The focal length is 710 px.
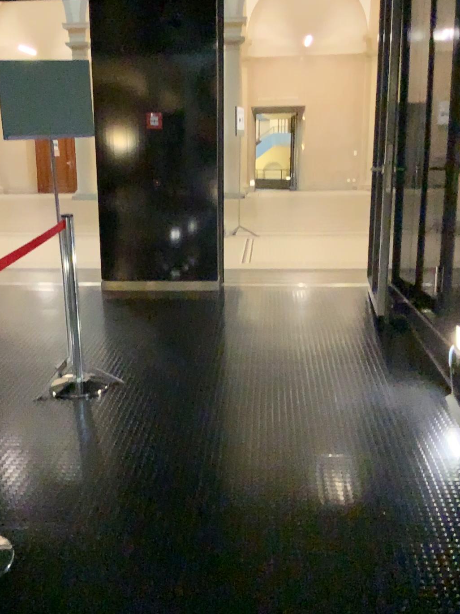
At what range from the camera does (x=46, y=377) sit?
4.07 metres

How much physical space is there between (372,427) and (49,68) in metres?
2.54

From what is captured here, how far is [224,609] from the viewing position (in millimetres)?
2278

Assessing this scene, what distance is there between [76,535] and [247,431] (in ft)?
3.77

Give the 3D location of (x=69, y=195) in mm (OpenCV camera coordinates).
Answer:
(-896, -622, 3952)

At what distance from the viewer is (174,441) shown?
3372 mm

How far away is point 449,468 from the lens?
10.4ft

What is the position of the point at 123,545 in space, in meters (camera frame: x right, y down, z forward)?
(-0.39, 0.88, 2.62)

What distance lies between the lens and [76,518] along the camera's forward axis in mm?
2763

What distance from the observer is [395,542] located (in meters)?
2.62

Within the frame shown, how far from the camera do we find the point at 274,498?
9.67 feet

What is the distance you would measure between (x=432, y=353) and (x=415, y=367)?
0.15 metres

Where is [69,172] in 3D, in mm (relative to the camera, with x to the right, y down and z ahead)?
(-888, -746, 3914)

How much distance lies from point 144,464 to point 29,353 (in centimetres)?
131

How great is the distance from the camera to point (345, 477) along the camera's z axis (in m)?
3.13

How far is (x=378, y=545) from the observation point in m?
2.61
